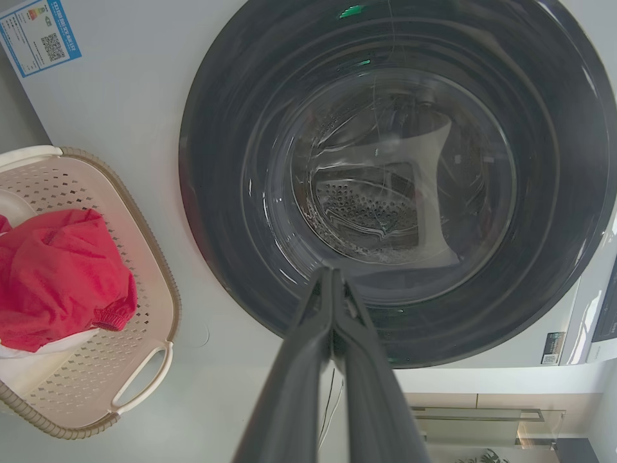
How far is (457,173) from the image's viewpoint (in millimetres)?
357

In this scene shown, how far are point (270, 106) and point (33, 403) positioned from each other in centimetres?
49.4

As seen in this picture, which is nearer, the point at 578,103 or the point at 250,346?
the point at 578,103

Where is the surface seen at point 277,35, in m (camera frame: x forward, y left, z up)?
(0.302, 0.028, 0.183)

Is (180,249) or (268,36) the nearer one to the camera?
(268,36)

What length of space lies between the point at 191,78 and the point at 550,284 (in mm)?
461

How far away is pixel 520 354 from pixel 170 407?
720 mm

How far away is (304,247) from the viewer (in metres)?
0.440

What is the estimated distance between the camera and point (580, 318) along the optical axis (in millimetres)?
401

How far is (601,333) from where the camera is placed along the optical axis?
415 mm

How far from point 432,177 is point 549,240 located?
5.77 inches

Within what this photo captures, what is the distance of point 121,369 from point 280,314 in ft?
0.783

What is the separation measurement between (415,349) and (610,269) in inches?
11.05

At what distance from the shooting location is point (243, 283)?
0.419 meters

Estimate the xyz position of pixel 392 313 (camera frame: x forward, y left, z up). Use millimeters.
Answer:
(429, -119, -116)

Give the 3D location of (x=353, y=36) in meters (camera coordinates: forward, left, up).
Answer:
(0.301, -0.044, 0.186)

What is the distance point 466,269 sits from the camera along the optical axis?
37.7 centimetres

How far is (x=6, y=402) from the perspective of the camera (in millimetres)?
295

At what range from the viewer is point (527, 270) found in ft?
1.114

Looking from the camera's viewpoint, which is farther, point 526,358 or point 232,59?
point 526,358

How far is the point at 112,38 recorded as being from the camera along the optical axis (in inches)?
14.00
